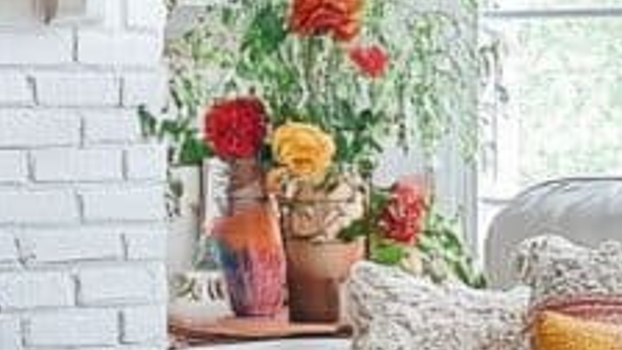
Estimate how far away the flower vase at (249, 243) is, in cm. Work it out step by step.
Opposite edges: (237, 163), (261, 324)
Real span ~ 29.6 cm
Span in the image = sqrt((261 - 237)**2 + (324 - 163)**2) = 163 px
Focal length ~ 2520 px
Depth = focal length * real span / span in the image = 2520 * 29.6 / 163 = 457.6 cm
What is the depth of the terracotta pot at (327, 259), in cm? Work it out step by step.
Opposite edges: (330, 174), (334, 327)
Real span ~ 27.5 cm
Span in the image = sqrt((334 - 330)**2 + (327 - 174)**2) = 153 px
Depth = focal length * real span / span in the image = 2520 * 27.5 / 153 = 452.9 cm
